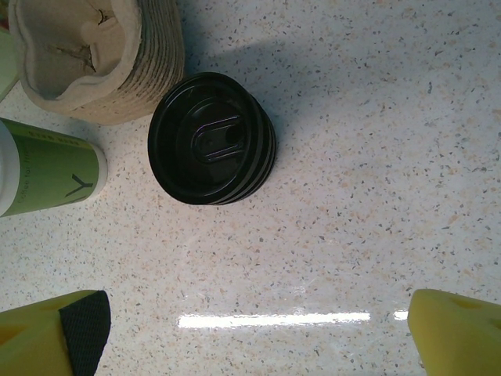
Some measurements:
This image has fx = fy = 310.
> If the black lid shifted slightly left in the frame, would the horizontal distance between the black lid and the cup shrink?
Yes.
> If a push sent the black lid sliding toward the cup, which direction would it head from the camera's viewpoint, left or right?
Left.
